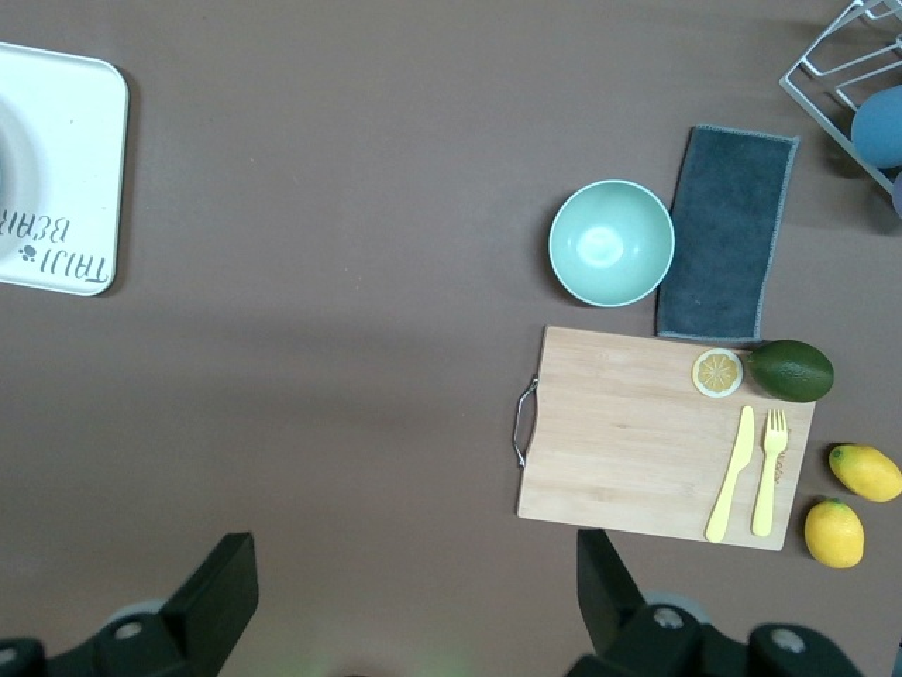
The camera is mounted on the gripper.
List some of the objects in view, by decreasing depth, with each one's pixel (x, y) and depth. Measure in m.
- wooden cutting board: [623, 439], 0.644 m
- yellow knife: [742, 454], 0.642 m
- yellow fork: [775, 437], 0.635 m
- lemon half: [718, 373], 0.629 m
- yellow lemon: [833, 531], 0.624 m
- yellow lemon: [864, 470], 0.614 m
- white tray: [64, 116], 0.614 m
- dark blue cloth: [727, 206], 0.611 m
- teal bowl: [612, 243], 0.611 m
- white dish rack: [859, 55], 0.588 m
- green avocado: [787, 370], 0.573 m

